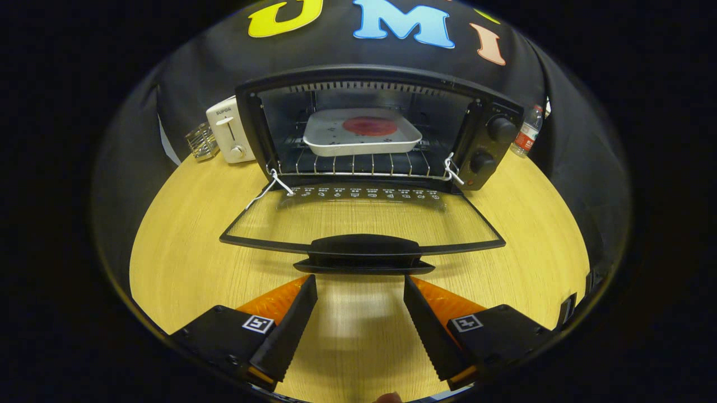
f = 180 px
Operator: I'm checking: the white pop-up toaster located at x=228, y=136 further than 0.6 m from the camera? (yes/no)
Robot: no
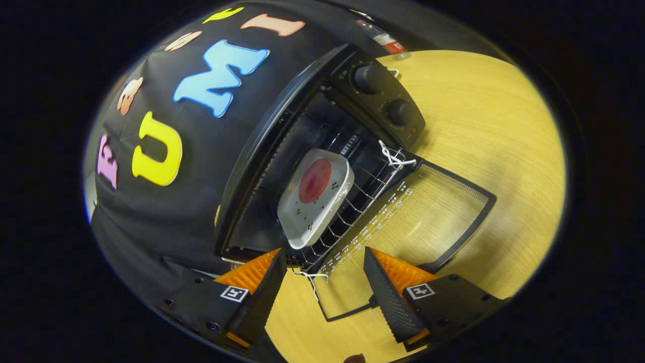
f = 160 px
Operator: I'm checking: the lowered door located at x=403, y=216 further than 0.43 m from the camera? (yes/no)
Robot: no
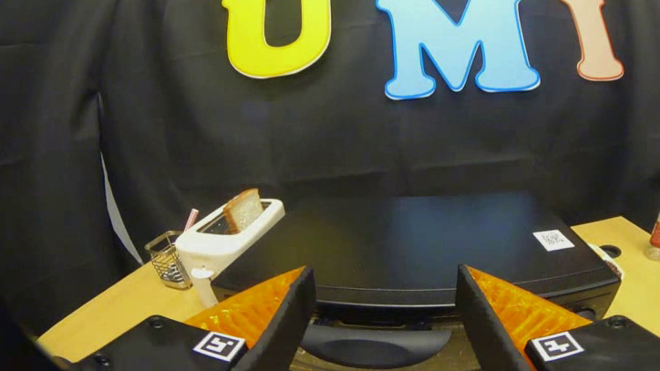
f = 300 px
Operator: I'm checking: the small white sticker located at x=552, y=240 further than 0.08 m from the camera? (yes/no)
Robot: yes
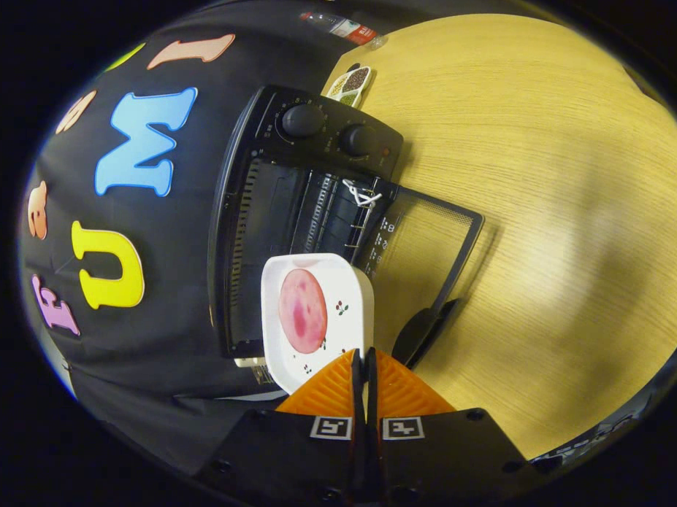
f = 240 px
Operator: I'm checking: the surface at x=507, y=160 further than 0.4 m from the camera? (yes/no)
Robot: no
